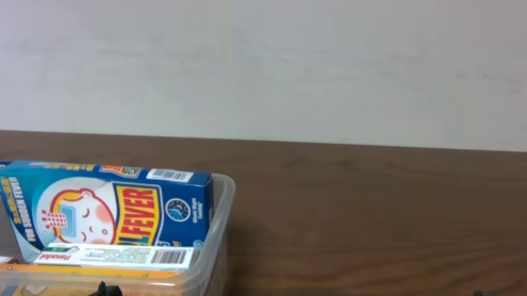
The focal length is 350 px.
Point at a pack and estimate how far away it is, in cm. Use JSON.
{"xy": [75, 202], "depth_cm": 28.7}
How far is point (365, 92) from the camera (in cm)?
56.8
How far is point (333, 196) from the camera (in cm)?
46.1
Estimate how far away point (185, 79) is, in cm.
55.9
